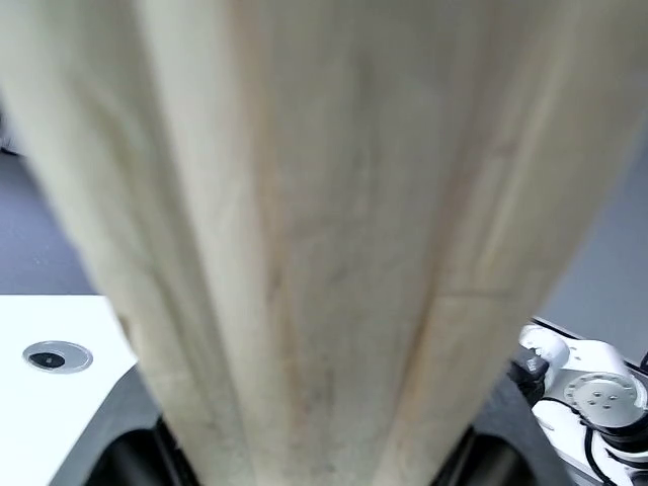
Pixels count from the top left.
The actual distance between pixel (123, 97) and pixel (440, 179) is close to 45 mm.
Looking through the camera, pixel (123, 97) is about 42 mm away.
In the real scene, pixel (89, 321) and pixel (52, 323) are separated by 38 mm, point to point.
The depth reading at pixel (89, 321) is 389 mm.
